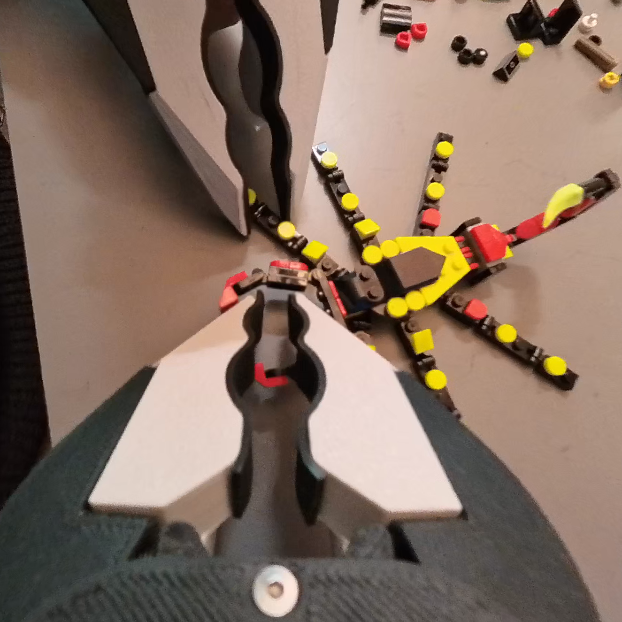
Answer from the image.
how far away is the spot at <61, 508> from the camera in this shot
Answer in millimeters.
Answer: 58 mm.
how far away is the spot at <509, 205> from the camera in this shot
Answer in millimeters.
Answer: 202 mm.
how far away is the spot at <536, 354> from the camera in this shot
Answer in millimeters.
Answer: 173 mm.
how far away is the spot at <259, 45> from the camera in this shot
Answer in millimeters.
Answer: 150 mm.
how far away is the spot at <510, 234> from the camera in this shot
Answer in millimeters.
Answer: 179 mm.
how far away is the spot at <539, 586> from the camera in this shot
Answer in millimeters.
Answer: 55 mm.
